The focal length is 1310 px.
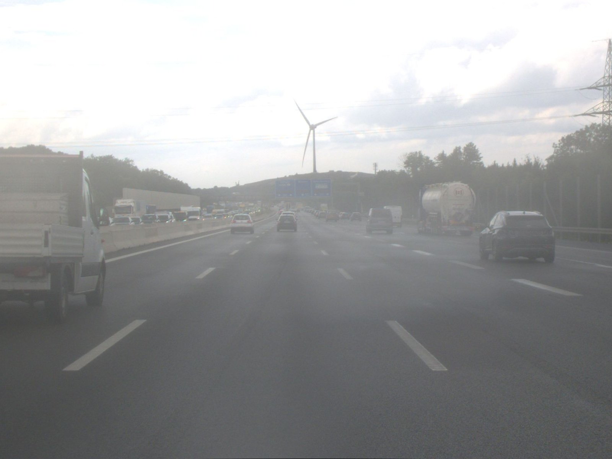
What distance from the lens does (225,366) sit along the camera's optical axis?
1267 centimetres

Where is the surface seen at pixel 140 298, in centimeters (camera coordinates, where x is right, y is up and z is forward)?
(-283, -118, 2237)

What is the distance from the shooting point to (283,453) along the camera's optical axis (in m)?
8.19

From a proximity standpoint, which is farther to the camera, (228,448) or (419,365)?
(419,365)

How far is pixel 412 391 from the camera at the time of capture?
10.8m

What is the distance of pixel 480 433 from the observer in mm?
8735

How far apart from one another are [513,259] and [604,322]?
21222 millimetres

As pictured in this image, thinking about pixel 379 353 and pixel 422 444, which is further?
pixel 379 353

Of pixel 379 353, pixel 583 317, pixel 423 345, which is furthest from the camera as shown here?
pixel 583 317

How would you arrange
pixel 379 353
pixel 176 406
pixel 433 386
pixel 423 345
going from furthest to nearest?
pixel 423 345 > pixel 379 353 > pixel 433 386 > pixel 176 406

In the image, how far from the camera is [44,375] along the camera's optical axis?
12137 millimetres

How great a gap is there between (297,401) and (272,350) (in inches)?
152

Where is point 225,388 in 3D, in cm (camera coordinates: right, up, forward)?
(-67, -132, 1098)

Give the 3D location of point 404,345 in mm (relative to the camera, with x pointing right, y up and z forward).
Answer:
(1126, -1312, 14979)

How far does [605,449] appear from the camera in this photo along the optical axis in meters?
8.43

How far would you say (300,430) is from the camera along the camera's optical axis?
896cm

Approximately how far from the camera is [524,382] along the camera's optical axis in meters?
11.6

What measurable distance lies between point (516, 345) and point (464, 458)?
700 centimetres

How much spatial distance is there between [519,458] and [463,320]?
10.3 metres

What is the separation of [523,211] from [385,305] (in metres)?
19.1

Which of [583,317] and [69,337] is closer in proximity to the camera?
[69,337]

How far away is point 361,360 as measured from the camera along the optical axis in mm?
13359

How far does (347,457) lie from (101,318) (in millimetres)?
10827
